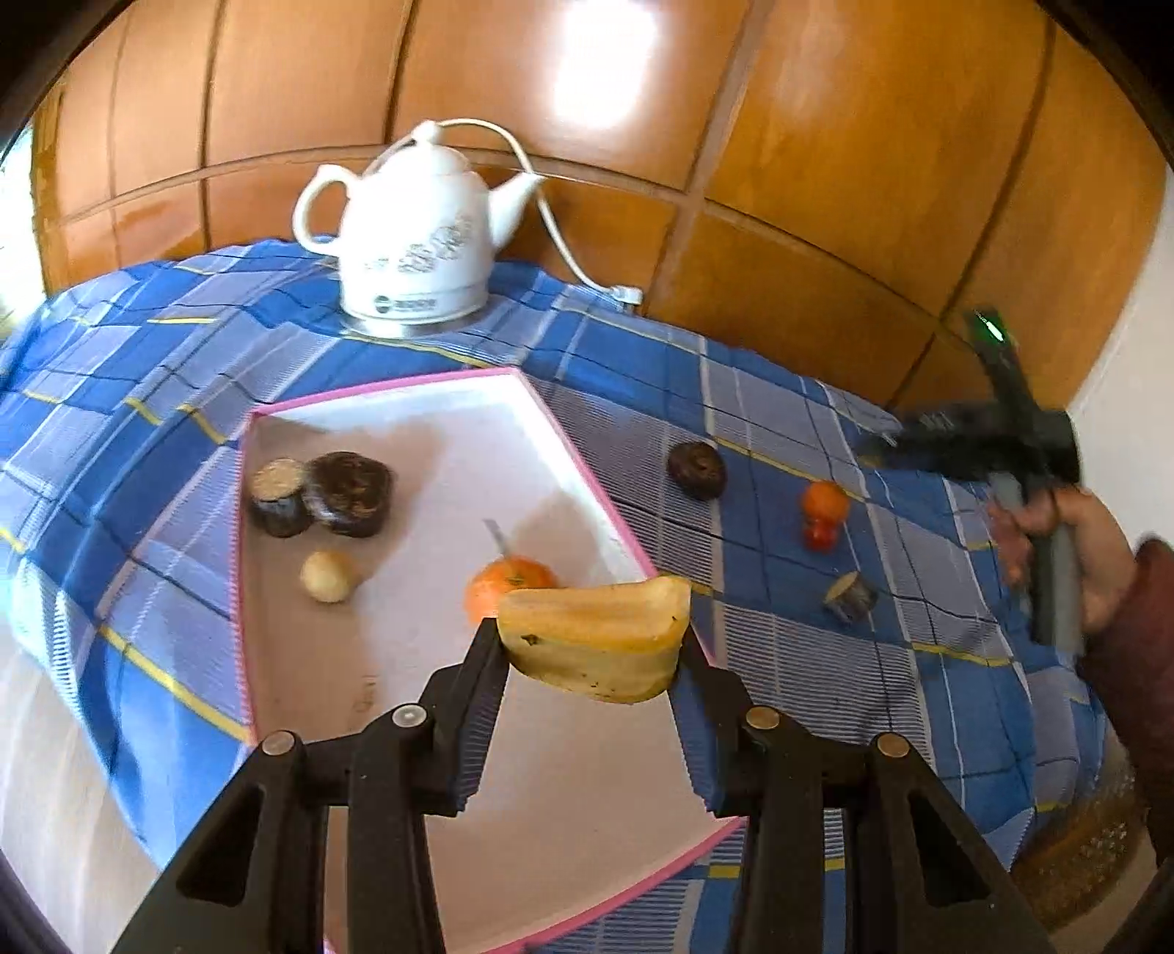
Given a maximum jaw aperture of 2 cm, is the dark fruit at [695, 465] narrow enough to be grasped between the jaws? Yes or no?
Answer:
no
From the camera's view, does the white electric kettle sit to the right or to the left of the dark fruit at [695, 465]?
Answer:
left
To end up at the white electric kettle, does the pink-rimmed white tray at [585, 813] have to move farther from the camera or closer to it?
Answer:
farther
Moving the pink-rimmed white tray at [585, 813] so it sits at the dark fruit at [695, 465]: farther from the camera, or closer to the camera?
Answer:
farther
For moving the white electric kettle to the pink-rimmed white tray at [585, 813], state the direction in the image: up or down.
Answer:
down
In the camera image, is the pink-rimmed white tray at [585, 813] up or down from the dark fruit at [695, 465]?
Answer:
down
